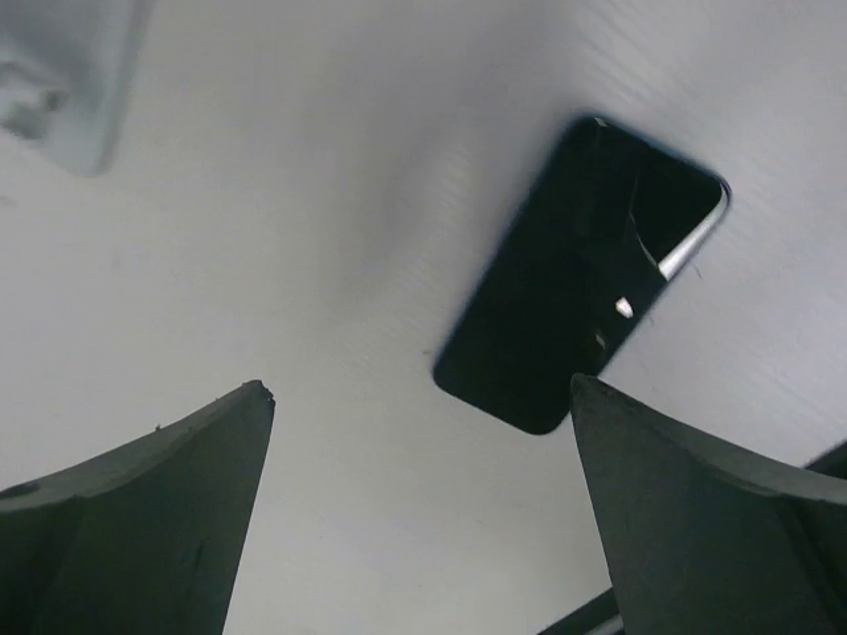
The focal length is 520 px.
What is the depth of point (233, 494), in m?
0.118
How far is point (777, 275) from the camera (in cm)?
21.2
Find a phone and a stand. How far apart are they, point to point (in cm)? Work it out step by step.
Phone: at (582, 311), depth ~ 23.1 cm
Stand: at (66, 80), depth ~ 24.2 cm
Difference in the image plane ~ 26.4 cm
Depth difference = 24.2 - 23.1 = 1.1 cm
Distance = sqrt(difference in the image plane**2 + depth difference**2) = sqrt(26.4**2 + 1.1**2) = 26.4 cm
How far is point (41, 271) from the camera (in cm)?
30.1
